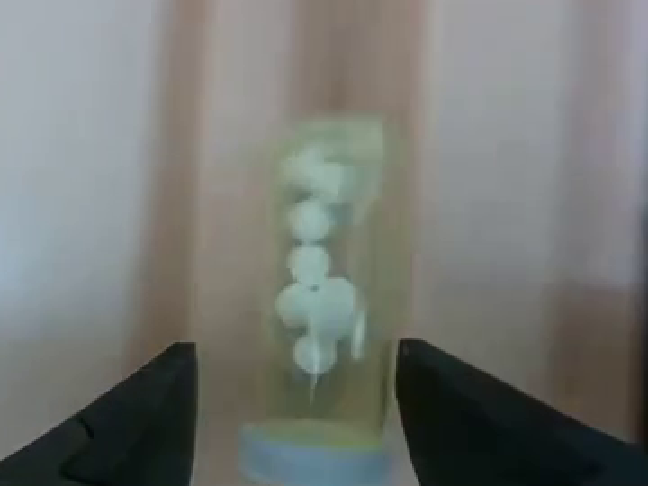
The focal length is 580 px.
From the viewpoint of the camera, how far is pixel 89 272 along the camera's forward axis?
0.11 meters

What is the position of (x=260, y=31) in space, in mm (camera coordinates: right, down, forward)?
(-13, -42, 117)

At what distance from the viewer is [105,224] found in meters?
0.11

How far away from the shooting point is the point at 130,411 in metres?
0.07

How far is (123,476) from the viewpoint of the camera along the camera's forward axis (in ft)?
0.19

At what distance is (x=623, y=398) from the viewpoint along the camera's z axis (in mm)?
132

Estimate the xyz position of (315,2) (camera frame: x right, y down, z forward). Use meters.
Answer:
(-0.002, -0.048, 0.120)

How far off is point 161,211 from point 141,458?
0.185 feet

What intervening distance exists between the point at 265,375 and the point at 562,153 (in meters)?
0.08

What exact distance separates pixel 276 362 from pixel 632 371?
77 millimetres

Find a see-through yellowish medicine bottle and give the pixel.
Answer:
(326, 299)

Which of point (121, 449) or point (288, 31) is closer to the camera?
point (121, 449)

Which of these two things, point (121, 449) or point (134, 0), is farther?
point (134, 0)

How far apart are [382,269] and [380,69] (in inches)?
1.60

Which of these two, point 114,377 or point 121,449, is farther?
point 114,377

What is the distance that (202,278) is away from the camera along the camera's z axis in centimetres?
11.2

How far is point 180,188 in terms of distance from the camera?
0.11 meters

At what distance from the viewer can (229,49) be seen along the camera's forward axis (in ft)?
0.38
